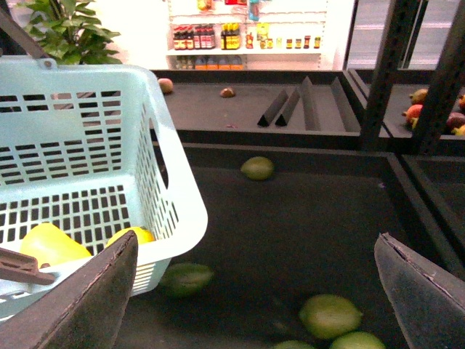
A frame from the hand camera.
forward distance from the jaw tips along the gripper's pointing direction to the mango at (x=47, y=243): 7.1 inches.
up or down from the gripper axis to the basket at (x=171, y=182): Down.
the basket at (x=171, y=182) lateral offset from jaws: 2.6 inches to the left.
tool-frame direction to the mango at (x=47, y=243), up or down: Down.
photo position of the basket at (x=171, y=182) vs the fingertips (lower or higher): Higher.
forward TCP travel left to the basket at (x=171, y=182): 6.3 inches.
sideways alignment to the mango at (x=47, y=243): 9.0 inches to the left.
